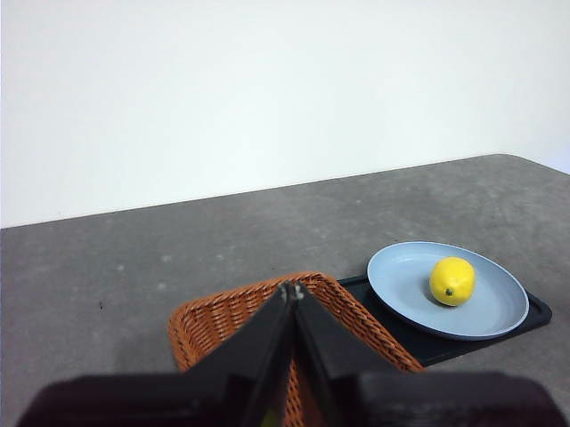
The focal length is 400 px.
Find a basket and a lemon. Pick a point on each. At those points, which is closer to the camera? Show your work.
Basket: at (202, 322), depth ≈ 43.2 cm
Lemon: at (451, 279), depth ≈ 50.4 cm
Comparison: 43.2 < 50.4
Closer: basket
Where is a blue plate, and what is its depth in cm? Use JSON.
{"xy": [401, 267], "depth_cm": 59.3}
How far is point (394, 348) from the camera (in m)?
0.380
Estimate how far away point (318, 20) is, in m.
0.729
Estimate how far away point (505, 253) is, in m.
0.645
